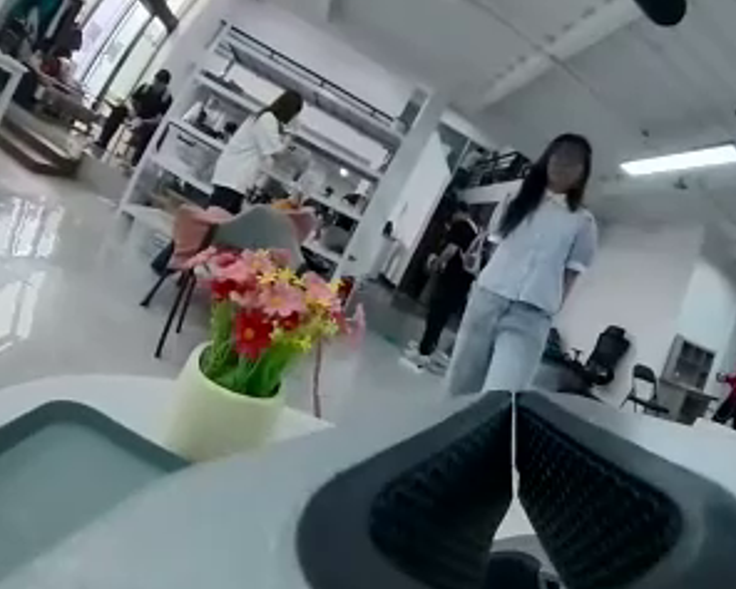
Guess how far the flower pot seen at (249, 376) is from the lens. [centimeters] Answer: The depth is 34.9 centimeters.
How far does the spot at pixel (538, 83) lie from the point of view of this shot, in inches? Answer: About 113.9 inches.
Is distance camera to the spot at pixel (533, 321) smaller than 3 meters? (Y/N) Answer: Y
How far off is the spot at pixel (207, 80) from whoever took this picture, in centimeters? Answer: Depth: 317.0 centimeters.
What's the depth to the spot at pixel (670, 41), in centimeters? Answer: 152.4 centimeters.
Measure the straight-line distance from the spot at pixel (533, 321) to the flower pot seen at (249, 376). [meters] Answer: Estimated: 1.292 meters.
